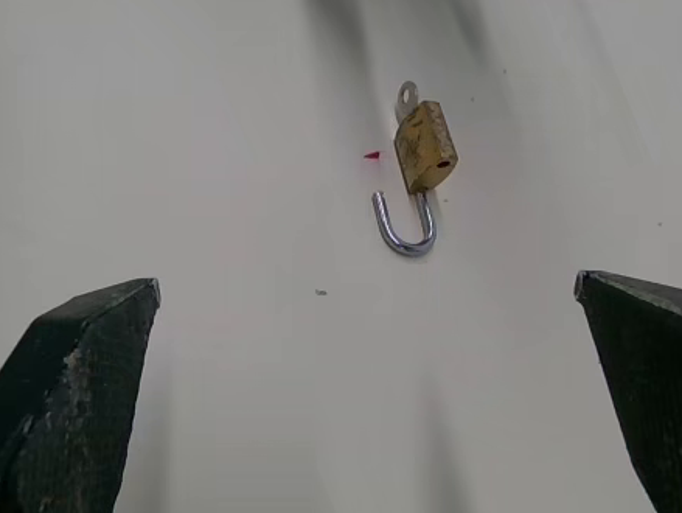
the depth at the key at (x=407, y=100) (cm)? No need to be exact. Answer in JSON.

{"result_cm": 23}

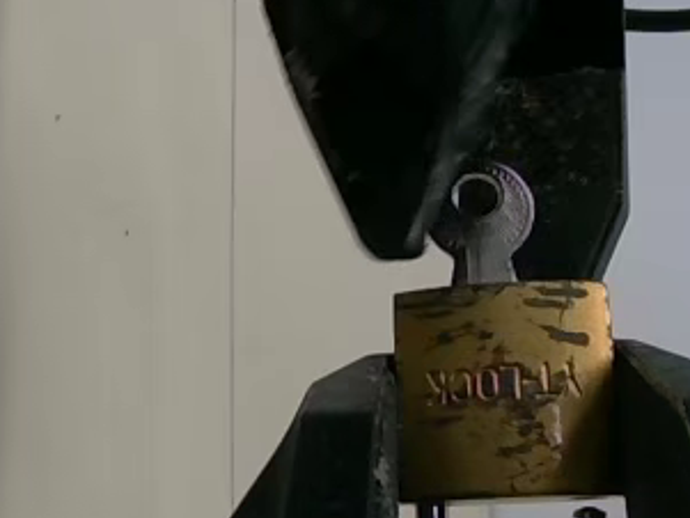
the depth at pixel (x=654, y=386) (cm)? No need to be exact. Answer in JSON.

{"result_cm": 8}

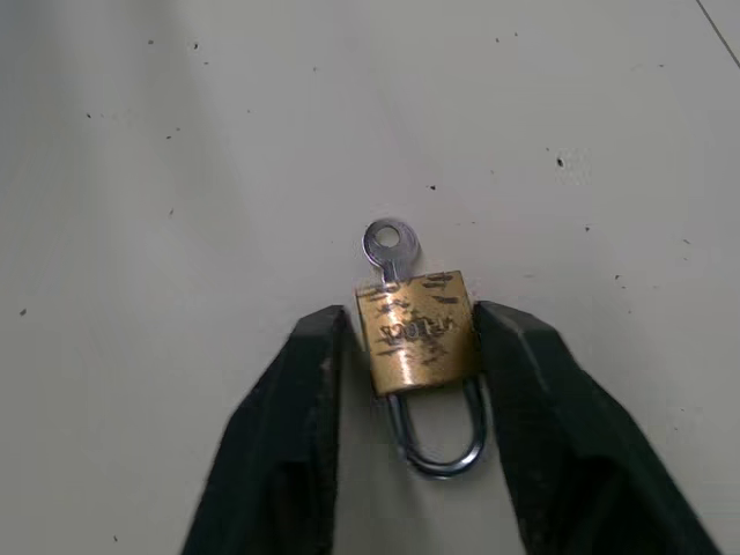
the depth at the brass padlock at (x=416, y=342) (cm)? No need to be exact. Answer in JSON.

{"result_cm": 10}

